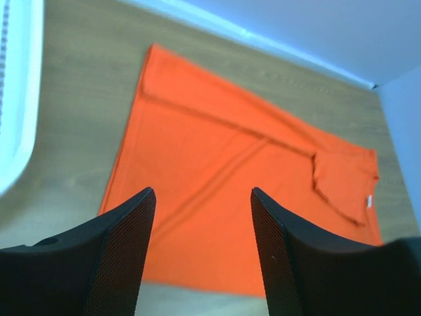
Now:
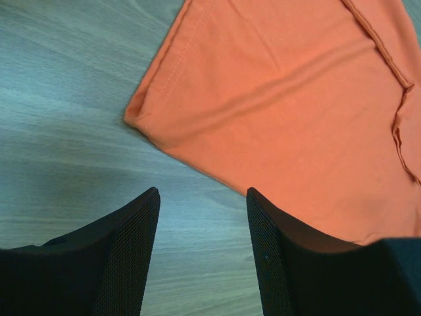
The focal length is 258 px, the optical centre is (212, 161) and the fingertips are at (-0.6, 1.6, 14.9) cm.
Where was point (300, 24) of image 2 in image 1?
[200, 150]
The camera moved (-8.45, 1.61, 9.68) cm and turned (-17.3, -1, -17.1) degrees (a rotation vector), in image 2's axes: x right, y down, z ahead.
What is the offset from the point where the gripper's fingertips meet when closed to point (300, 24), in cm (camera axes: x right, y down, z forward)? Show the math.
Match in image 1: (200, 150)
Lens distortion: small
With the camera's turn undone = (200, 150) rotated by (17.3, 1, 17.1) degrees = (220, 67)
Parallax in x = 220 - 300 = -80 px
Pixels from centre = 220 - 212 = 8 px
Depth = (focal length * move right - pixels from centre * move ahead) / parallax = (258 * (-8.45) - 8 * 9.68) / (-80) = (-2180.1 - 77.44) / (-80) = -2257.54 / (-80) = 28.2 cm
Right of the camera ≈ 9.8 cm
Down from the camera ≈ -15.1 cm
From the fingertips = (right, down, depth) - fingertips = (9.8, -15.1, 28.2) - (-0.6, 1.6, 14.9) = (10.4, -16.7, 13.3) cm
Would closing now pinch that exact spot? no
